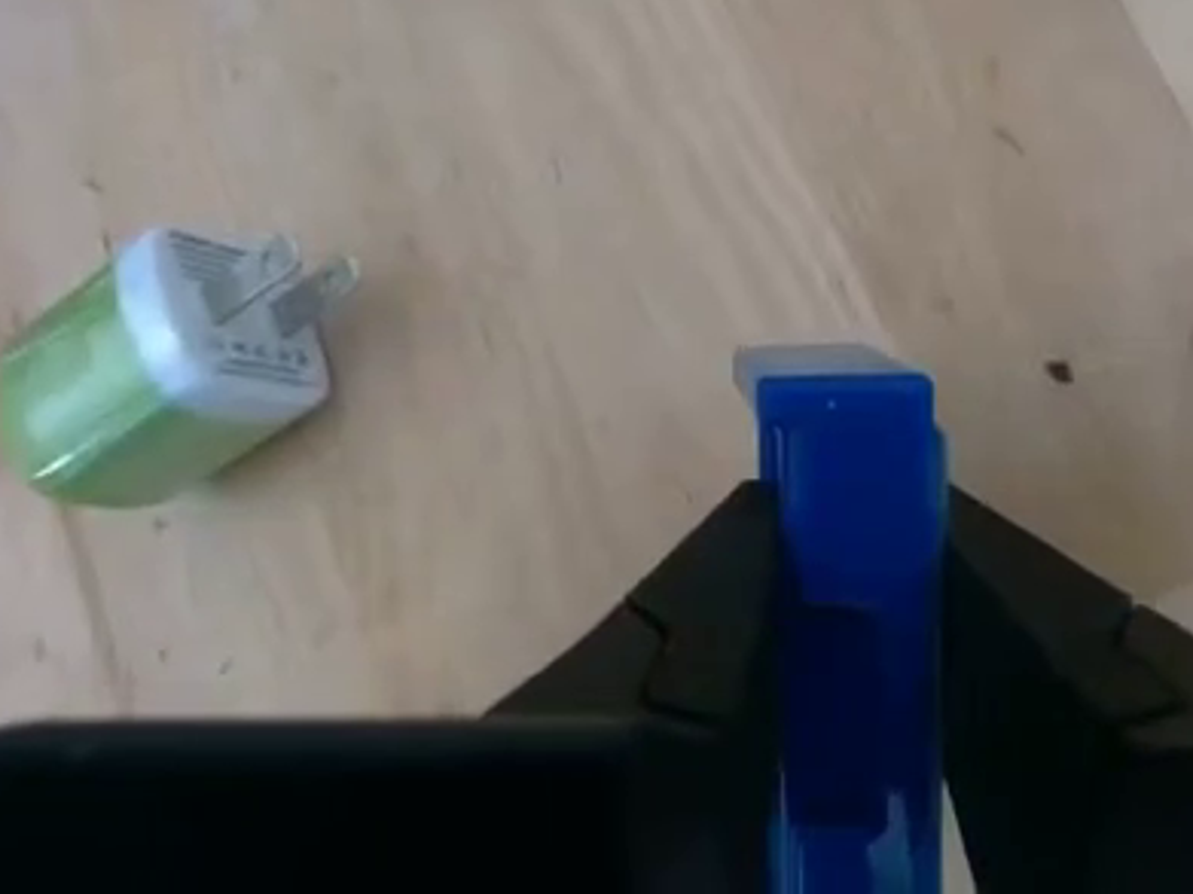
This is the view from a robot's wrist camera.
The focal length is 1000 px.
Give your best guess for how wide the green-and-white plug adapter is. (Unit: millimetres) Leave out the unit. 33
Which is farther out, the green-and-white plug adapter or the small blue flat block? green-and-white plug adapter
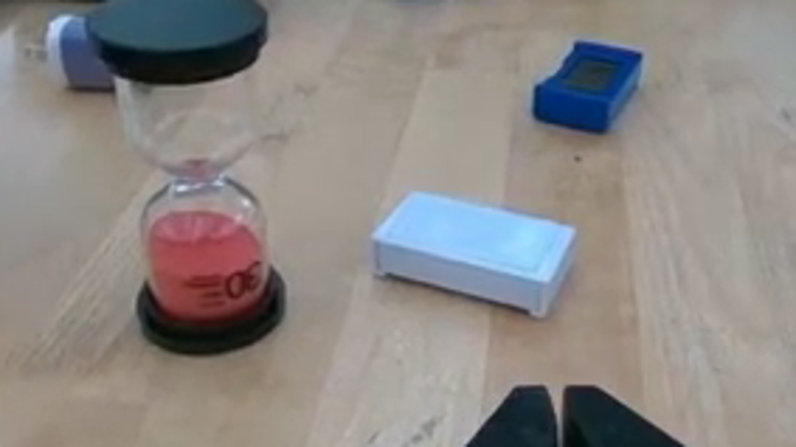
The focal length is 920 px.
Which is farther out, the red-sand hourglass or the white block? white block
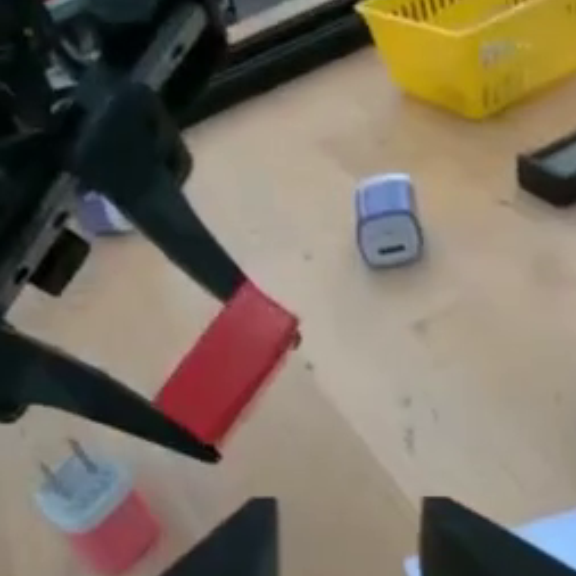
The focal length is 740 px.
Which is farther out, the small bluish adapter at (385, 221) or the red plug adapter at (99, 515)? small bluish adapter
